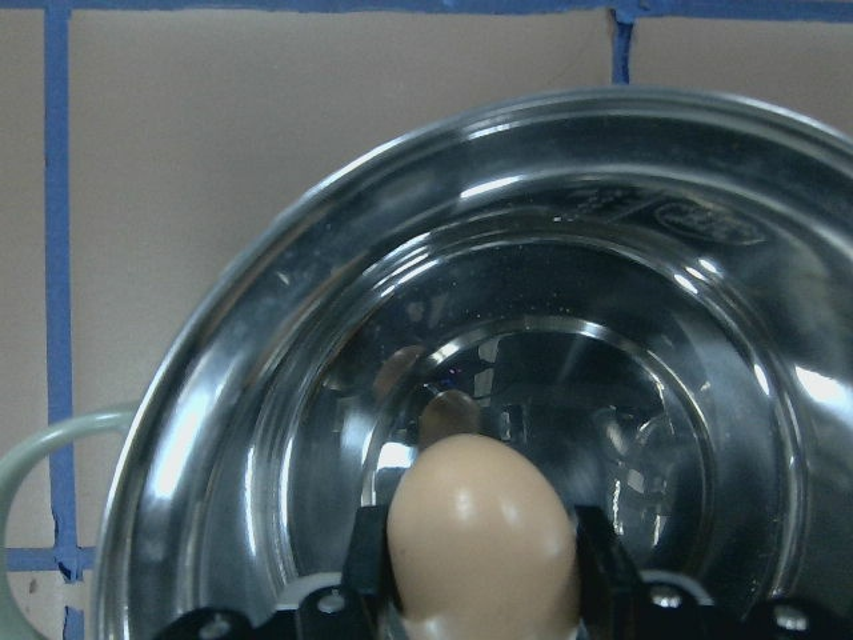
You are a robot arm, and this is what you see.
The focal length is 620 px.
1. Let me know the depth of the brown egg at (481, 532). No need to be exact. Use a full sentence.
The brown egg at (481, 532) appears at a camera distance of 0.14 meters.
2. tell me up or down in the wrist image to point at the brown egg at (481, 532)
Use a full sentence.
To aim directly at the brown egg at (481, 532), the end effector must shift, in its own camera frame, up.
